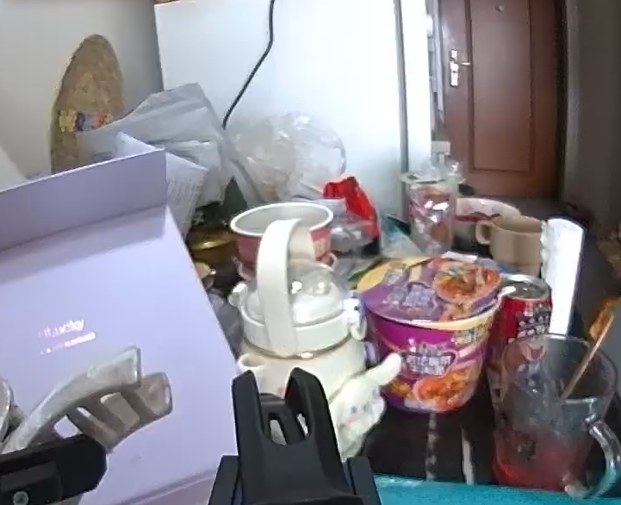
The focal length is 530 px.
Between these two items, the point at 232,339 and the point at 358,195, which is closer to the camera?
the point at 232,339

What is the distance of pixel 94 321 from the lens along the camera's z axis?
356mm

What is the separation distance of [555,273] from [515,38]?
11.297 ft

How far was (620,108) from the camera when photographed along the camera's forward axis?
2631 mm

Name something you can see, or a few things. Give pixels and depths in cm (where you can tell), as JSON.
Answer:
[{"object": "glass mug", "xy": [555, 424]}, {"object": "white kettle-shaped bottle", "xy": [296, 312], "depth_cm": 34.7}]

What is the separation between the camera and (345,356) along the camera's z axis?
36.6 cm

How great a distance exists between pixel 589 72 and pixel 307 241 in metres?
3.34

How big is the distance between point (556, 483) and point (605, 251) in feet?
7.36

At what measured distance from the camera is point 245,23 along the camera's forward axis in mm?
906

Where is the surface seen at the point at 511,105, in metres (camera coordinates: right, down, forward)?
(1.440, -1.098, 3.561)

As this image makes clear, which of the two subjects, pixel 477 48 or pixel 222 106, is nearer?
pixel 222 106

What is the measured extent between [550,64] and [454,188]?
130.52 inches

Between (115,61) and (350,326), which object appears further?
(115,61)

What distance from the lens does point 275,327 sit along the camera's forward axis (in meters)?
0.34

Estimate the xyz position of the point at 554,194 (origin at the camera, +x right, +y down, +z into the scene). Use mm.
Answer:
(1824, -484, 3692)

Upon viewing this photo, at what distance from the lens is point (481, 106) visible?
3615 millimetres

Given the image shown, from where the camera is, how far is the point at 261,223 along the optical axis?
466 millimetres

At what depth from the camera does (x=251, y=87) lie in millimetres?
940
